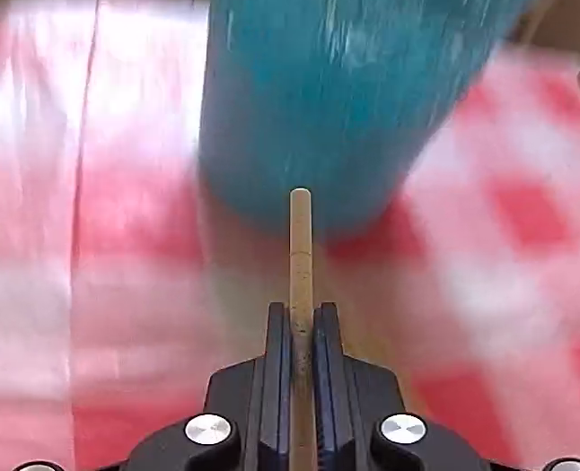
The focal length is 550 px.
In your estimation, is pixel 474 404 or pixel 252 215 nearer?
pixel 474 404

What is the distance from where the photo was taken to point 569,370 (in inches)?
9.26

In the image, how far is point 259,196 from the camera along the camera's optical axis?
0.235 metres

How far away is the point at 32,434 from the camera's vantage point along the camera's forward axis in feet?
0.529

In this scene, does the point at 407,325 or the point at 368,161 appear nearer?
the point at 368,161

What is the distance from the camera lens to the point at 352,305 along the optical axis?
23.2 cm

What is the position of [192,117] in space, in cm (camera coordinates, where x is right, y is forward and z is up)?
(-5.1, 28.1, 6.1)

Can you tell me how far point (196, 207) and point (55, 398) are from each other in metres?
0.107

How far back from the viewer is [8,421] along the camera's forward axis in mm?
161

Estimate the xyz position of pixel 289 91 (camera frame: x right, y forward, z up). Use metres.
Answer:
(0.000, 0.190, 0.050)

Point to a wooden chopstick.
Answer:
[302, 244]

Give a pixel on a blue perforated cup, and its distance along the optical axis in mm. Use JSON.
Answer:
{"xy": [351, 20], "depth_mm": 158}

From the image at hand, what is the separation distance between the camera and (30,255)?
0.667 feet

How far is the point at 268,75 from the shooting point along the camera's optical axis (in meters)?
0.190

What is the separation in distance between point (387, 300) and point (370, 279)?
1.3cm

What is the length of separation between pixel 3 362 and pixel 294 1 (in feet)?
0.517

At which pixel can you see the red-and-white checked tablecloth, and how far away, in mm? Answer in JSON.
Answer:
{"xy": [10, 226], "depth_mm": 208}

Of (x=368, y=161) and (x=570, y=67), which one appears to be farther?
(x=570, y=67)

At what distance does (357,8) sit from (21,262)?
156 mm

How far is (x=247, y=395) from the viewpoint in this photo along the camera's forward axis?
0.093 meters
